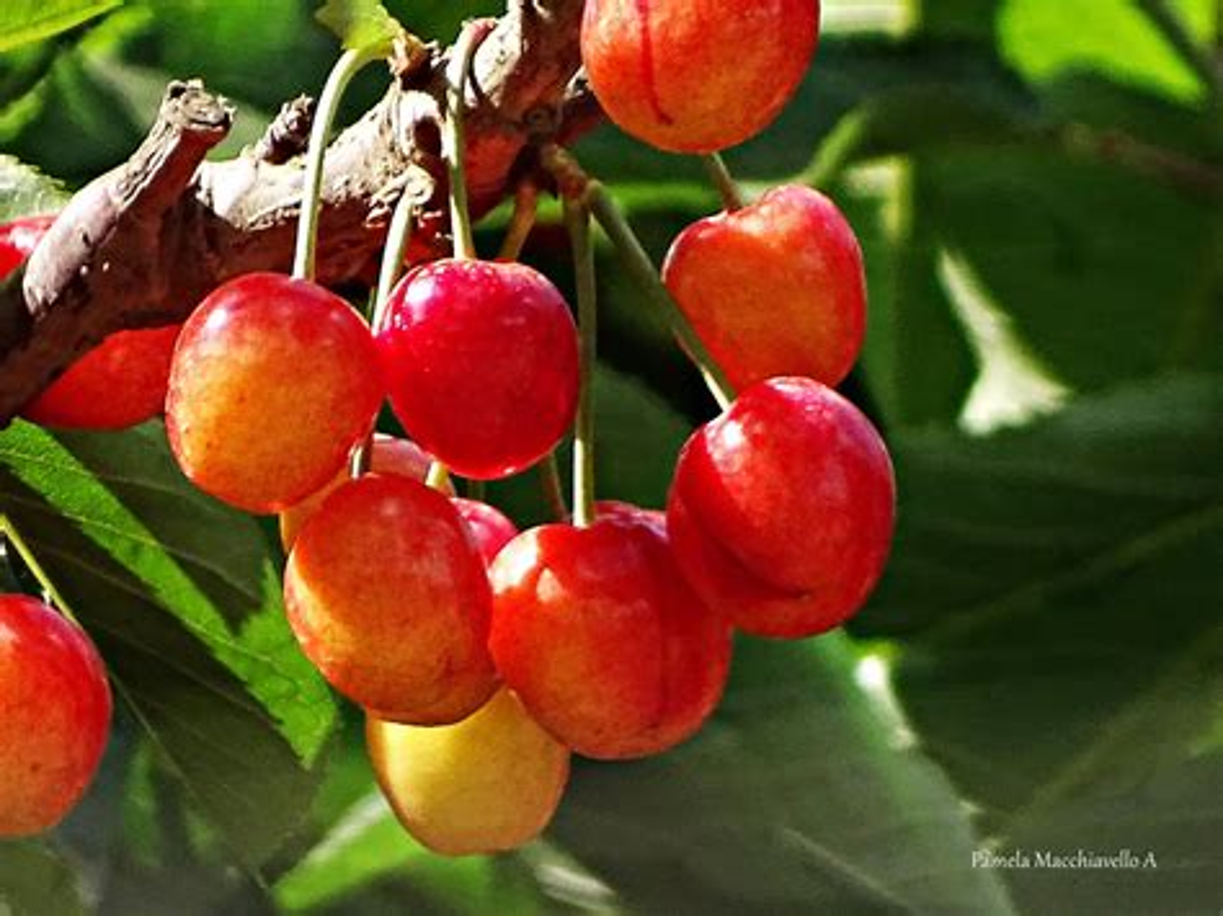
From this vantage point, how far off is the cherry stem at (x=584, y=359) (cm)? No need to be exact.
36 cm
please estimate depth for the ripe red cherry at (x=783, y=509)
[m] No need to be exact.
0.35 m
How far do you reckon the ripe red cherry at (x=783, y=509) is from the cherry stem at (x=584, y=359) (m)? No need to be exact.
0.02 m
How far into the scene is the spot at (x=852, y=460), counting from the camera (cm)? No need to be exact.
36 cm
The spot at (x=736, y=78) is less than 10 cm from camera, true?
No
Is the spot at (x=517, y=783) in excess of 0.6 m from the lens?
No
